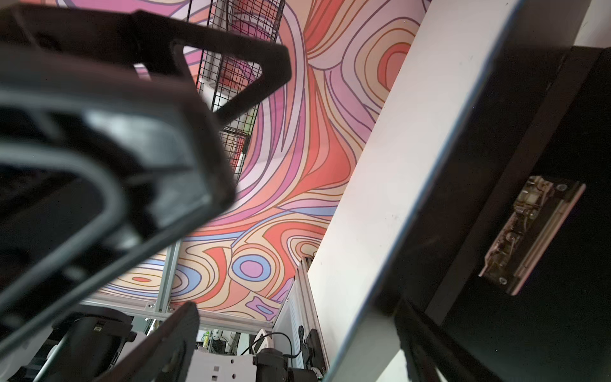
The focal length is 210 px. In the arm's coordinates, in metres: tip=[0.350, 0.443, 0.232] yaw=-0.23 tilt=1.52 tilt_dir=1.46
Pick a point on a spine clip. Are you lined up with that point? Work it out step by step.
Spine clip: at (529, 231)
Spot straight below the gripper: (571, 381)
Offset right in the picture ≈ 0.050 m (as if seen from straight overhead; perspective puts the point's pixel left of the landing spot)
Offset up in the picture ≈ 0.083 m
Picture right, in the arm's axes = (cos(yaw), sin(yaw)) = (cos(-0.23), sin(-0.23)) = (0.974, -0.228)
Picture up, in the arm's axes = (-sin(yaw), cos(yaw)) = (0.228, 0.974)
Move = offset right * picture right + offset up * picture up = 0.050 * (0.974, -0.228) + 0.083 * (0.228, 0.974) = (0.068, 0.069) m
New position = tip + move = (0.350, 0.443) + (0.068, 0.069) = (0.418, 0.512) m
Length of the move = sqrt(0.068^2 + 0.069^2) = 0.097 m
Lined up (within 0.02 m)? 0.097 >= 0.02, so no
